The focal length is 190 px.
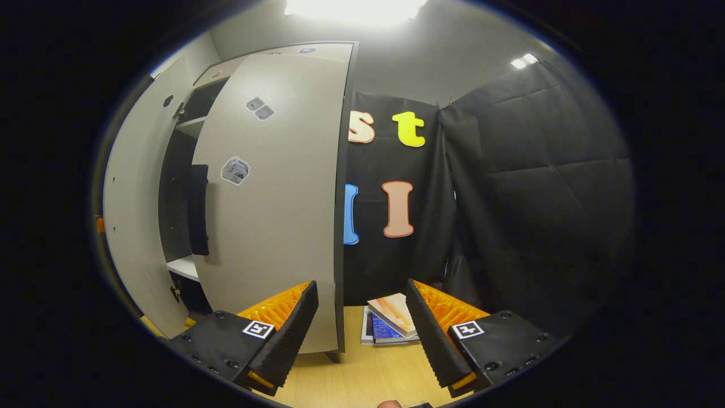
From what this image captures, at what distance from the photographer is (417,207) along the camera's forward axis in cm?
90.8

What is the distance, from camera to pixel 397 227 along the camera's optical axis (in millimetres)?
877

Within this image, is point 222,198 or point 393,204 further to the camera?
point 393,204

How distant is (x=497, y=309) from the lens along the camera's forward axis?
0.49 metres

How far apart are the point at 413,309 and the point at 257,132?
1.069 feet

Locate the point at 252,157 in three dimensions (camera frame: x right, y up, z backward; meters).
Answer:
(-0.171, 0.087, -0.229)

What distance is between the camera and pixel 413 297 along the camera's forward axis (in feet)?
0.39

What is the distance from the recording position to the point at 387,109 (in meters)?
0.91

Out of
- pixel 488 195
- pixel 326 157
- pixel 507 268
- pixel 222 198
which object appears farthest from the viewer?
pixel 488 195

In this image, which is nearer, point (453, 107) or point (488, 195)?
point (488, 195)

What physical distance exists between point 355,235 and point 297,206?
0.57 metres

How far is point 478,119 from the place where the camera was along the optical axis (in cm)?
62.8

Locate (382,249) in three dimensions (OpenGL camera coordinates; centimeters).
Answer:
(9.1, -22.7, -85.9)

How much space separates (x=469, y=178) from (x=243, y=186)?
33.91 inches

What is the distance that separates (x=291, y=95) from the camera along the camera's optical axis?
0.810ft

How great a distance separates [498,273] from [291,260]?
744 millimetres

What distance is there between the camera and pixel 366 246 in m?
0.84
